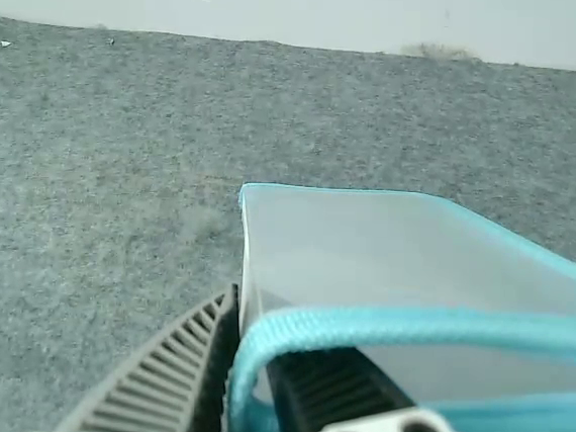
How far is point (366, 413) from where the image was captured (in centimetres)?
8.3

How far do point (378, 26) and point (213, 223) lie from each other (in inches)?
9.64

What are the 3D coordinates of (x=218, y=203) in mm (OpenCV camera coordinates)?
(-45, -8, 296)

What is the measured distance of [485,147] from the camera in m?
0.341

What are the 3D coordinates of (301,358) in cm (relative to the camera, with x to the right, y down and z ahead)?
(0.3, 3.1, 9.9)

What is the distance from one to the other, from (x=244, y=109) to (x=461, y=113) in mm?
174

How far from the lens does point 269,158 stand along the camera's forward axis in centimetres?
32.6

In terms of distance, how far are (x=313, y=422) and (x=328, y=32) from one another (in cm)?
39.1

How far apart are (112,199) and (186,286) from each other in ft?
0.284

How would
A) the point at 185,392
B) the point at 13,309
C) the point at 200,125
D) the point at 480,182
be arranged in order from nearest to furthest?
the point at 185,392
the point at 13,309
the point at 480,182
the point at 200,125

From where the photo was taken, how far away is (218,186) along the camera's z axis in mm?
307

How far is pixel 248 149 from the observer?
0.332m

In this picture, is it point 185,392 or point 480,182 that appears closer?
point 185,392

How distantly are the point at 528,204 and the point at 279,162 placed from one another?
0.170 m

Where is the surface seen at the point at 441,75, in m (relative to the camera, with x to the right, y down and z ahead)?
(0.133, -0.122, 0.400)

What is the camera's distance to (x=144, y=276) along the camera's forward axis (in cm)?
25.8

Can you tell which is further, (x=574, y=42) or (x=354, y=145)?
(x=574, y=42)

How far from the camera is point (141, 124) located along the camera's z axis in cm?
34.7

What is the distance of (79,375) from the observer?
0.723ft

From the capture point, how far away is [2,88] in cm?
37.4

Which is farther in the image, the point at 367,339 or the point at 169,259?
the point at 169,259

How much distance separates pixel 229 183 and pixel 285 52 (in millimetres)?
172

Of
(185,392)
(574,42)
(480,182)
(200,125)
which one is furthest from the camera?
(574,42)
